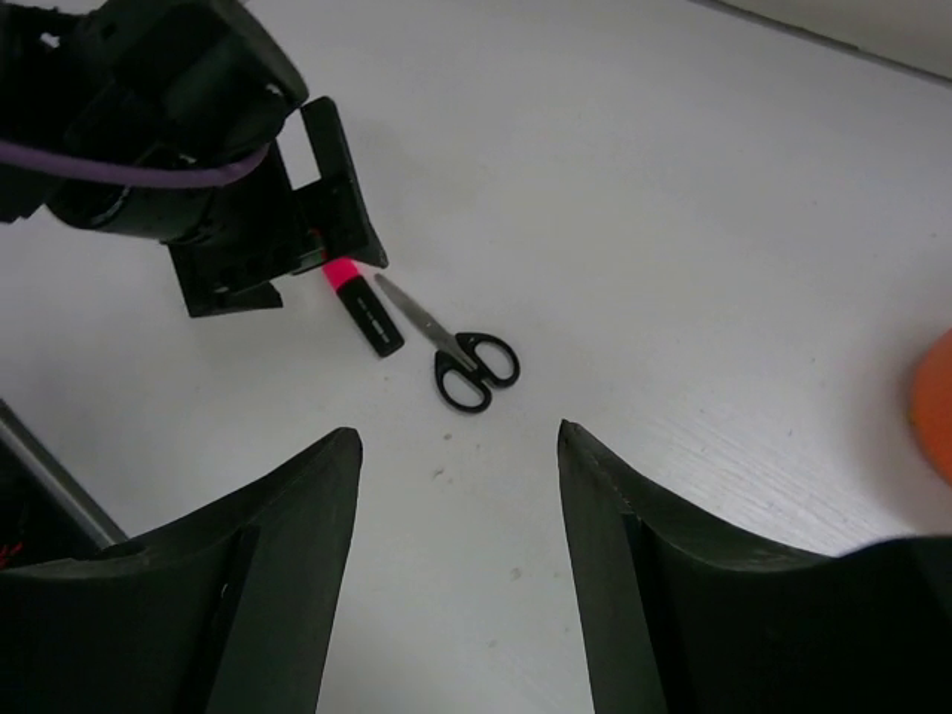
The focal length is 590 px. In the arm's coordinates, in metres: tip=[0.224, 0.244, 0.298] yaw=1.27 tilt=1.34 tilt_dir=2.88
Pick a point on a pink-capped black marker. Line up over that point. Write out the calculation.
Pink-capped black marker: at (342, 271)
Where the gripper would land: (536, 571)
Offset right in the image ≈ -0.147 m
Offset up in the image ≈ 0.237 m
Image right, in the arm's axes = (cos(yaw), sin(yaw)) = (cos(1.27), sin(1.27)) = (0.296, 0.955)
Image up, in the arm's axes = (-sin(yaw), cos(yaw)) = (-0.955, 0.296)
Move = offset right · image right + offset up · image up = -0.147 · (0.296, 0.955) + 0.237 · (-0.955, 0.296) = (-0.270, -0.070) m
New position = tip + move = (0.224, 0.244) + (-0.270, -0.070) = (-0.046, 0.174) m
Distance to move = √((-0.270)² + (-0.070)²) = 0.279 m
Already lined up (within 0.02 m)? 0.279 ≥ 0.02, so no
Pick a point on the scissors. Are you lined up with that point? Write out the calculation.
Scissors: at (457, 350)
Where the gripper would land: (536, 571)
Offset right in the image ≈ -0.053 m
Offset up in the image ≈ 0.163 m
Image right, in the arm's axes = (cos(yaw), sin(yaw)) = (cos(1.27), sin(1.27)) = (0.296, 0.955)
Image up, in the arm's axes = (-sin(yaw), cos(yaw)) = (-0.955, 0.296)
Move = offset right · image right + offset up · image up = -0.053 · (0.296, 0.955) + 0.163 · (-0.955, 0.296) = (-0.171, -0.002) m
New position = tip + move = (0.224, 0.244) + (-0.171, -0.002) = (0.053, 0.242) m
Distance to move = √((-0.171)² + (-0.002)²) = 0.171 m
Lined up (within 0.02 m)? 0.171 ≥ 0.02, so no
